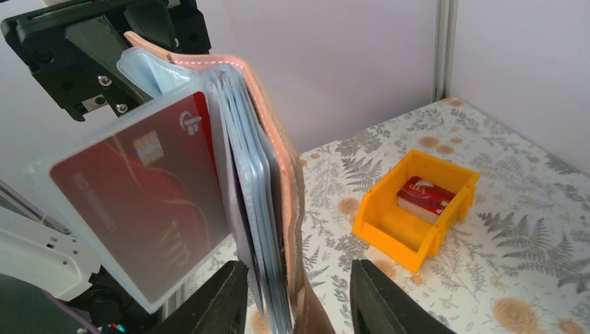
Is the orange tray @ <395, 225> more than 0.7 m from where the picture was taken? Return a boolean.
false
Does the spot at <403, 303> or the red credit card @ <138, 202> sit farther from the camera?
the red credit card @ <138, 202>
